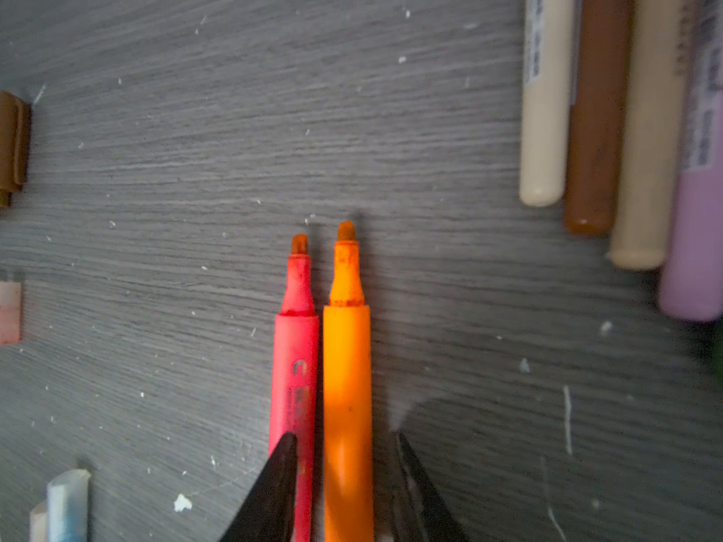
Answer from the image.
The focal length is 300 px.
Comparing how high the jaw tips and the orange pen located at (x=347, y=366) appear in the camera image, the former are lower.
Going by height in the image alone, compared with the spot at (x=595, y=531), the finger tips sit higher.
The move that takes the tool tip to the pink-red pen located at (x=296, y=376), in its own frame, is 0.02 m to the left, 0.02 m up and 0.01 m forward.
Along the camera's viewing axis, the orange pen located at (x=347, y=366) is 0.09 m out.
